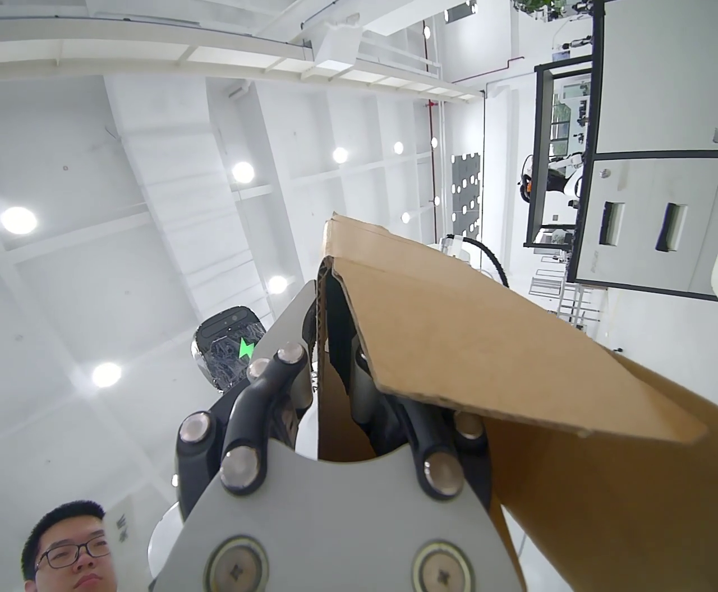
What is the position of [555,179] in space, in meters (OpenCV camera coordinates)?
(1.733, -0.923, 2.113)

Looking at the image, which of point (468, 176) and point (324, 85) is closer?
point (324, 85)

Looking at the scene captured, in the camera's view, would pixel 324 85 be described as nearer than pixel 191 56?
No

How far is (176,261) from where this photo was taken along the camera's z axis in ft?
11.583

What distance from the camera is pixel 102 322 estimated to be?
317.9 cm

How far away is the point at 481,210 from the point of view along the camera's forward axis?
258.00 inches

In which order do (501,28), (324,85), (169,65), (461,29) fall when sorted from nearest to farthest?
1. (169,65)
2. (324,85)
3. (501,28)
4. (461,29)

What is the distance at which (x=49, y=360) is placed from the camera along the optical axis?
9.354 ft

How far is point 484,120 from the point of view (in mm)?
5939

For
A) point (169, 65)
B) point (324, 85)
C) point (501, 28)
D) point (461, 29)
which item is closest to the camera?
point (169, 65)

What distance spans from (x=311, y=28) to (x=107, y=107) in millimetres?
3122

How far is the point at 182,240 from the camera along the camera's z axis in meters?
3.537

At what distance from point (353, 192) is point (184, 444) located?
18.248 feet

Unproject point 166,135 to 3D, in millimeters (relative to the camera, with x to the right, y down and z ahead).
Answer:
(-2270, -1957, 3266)

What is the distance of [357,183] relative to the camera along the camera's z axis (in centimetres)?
531.8

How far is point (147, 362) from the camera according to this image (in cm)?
356.4

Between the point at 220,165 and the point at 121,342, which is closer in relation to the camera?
the point at 121,342

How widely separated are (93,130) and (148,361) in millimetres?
2914

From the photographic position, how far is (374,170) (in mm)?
5577

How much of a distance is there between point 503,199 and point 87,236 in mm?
7521

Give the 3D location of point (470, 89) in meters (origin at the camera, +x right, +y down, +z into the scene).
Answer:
(2.819, -4.596, 5.827)

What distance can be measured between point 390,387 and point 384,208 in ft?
20.239

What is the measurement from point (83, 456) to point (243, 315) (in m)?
4.452
